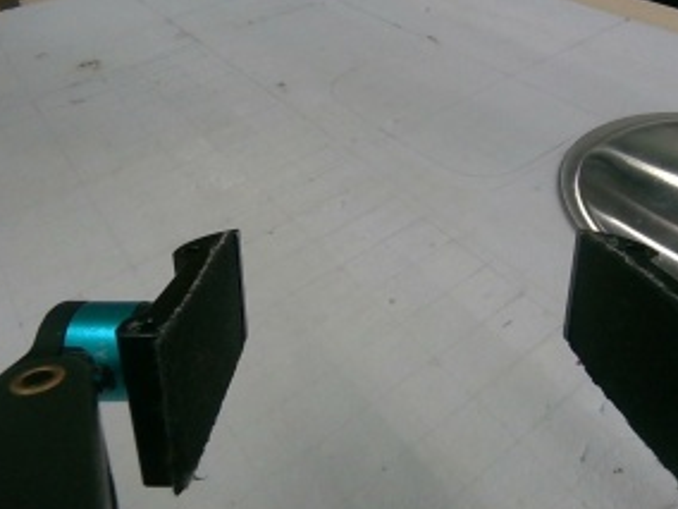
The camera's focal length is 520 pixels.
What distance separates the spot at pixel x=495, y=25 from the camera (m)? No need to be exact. 0.38 m.
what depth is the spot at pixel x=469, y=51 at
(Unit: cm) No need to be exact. Around 35 cm.
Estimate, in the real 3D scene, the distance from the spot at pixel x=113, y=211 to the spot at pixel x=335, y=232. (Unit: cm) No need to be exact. About 11 cm.
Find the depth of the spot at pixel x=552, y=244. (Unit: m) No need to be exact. 0.22 m from the camera.
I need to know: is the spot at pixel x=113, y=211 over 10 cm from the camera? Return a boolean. True
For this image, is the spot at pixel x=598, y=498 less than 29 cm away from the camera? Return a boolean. True
